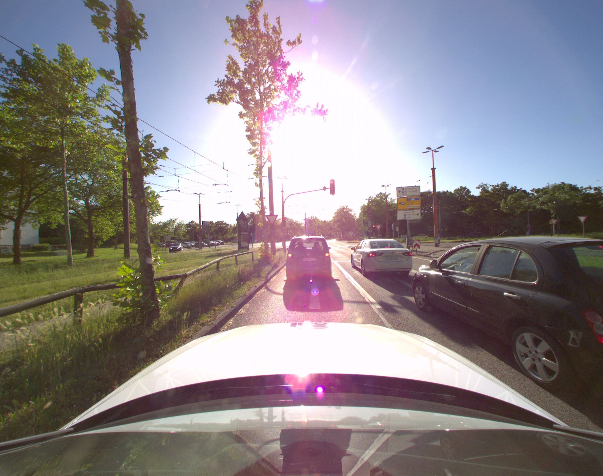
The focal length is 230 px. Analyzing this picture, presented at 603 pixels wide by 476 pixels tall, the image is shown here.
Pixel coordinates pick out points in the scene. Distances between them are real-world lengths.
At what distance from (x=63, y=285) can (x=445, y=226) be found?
7288 centimetres

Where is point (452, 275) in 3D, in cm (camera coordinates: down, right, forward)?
(65, 249, 384)

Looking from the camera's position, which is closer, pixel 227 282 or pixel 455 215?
pixel 227 282

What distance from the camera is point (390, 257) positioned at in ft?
27.1

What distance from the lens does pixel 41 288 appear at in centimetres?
689

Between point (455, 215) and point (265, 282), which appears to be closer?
point (265, 282)

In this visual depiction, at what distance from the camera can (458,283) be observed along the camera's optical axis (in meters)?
3.53

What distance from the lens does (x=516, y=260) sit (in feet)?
9.81

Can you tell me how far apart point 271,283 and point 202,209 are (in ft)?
166

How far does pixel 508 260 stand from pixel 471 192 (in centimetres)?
7738

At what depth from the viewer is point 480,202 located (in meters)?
62.1

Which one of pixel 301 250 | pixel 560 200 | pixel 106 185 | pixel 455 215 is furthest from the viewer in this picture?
pixel 455 215

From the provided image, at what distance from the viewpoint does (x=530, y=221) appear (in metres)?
55.9

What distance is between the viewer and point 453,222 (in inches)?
2373

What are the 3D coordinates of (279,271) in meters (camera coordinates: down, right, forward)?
(1.60, -1.22, 10.47)

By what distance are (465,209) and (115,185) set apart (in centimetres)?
7047

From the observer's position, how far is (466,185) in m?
65.6

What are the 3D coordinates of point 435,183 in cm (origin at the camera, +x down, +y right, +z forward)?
(-683, 1670, 2904)

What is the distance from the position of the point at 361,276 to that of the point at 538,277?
21.6 feet

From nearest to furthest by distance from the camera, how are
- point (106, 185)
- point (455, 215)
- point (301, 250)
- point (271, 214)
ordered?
1. point (301, 250)
2. point (271, 214)
3. point (106, 185)
4. point (455, 215)

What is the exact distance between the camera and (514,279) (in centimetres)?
297

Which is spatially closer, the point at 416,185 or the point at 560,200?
the point at 416,185

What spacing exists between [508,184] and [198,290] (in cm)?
8108
